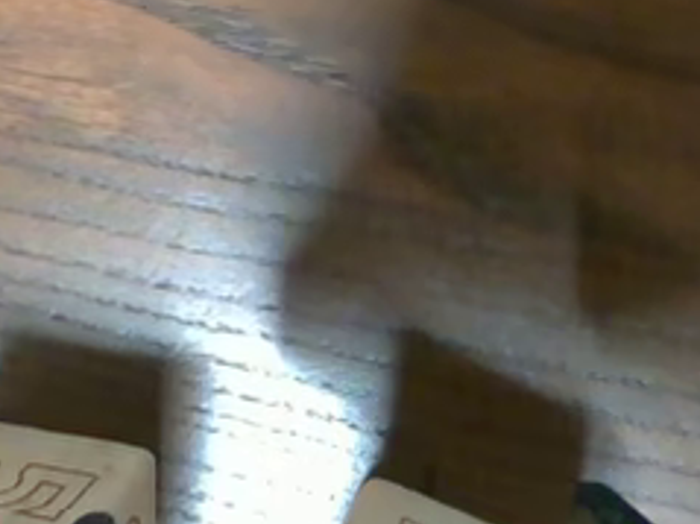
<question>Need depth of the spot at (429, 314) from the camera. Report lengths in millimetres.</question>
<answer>About 122 millimetres.</answer>
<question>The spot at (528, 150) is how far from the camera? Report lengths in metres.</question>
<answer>Maybe 0.116 metres.</answer>
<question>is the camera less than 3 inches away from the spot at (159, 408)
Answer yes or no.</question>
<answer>No.</answer>
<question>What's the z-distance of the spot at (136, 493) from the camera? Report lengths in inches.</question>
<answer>It's 5.0 inches away.</answer>
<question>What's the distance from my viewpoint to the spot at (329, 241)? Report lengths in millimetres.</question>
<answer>Maybe 122 millimetres.</answer>
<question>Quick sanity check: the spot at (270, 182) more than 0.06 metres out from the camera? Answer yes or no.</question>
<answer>Yes.</answer>
